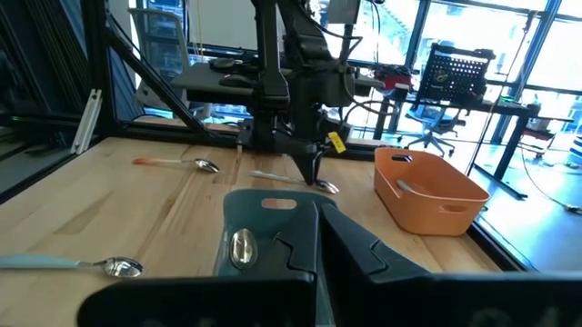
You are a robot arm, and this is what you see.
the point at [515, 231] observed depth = 215.0cm
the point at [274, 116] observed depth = 69.7cm
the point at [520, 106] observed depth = 238.4cm
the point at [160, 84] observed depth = 64.7cm
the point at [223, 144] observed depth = 71.3cm
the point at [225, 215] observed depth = 36.2cm
